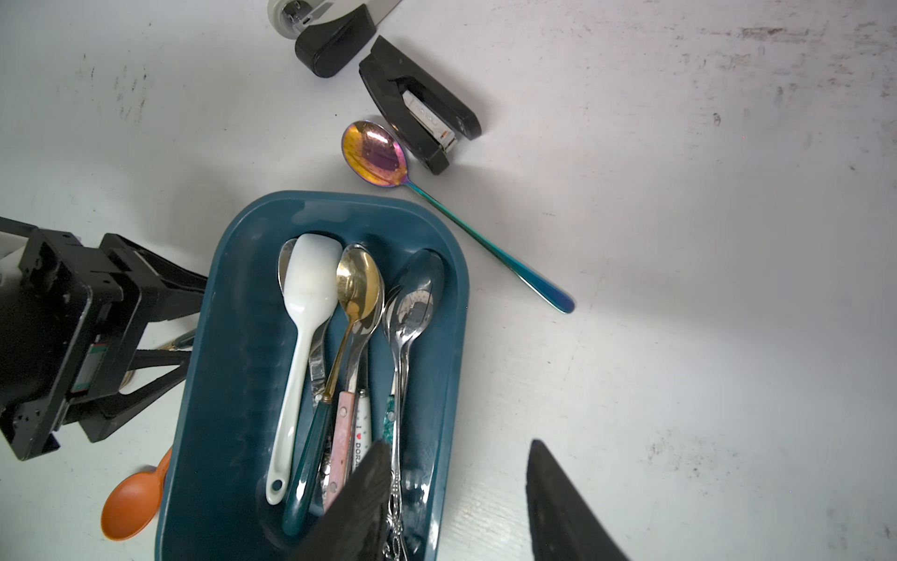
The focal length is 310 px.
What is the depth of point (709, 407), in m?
0.19
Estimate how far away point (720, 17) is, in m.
0.22
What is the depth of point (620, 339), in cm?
20.8
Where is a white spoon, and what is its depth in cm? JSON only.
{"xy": [309, 283], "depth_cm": 22.7}
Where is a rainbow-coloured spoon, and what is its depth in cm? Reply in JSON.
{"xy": [372, 148], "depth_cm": 23.6}
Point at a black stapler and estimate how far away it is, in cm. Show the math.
Pixel: (422, 110)
Edge pixels: (366, 56), (454, 144)
Apparent size = √((454 − 366)² + (144 − 56)²) = 124 px
True size ≈ 9.4 cm
Distance from the camera = focal length × true size ÷ apparent size = 310 × 9.4 ÷ 124 = 23.5 cm
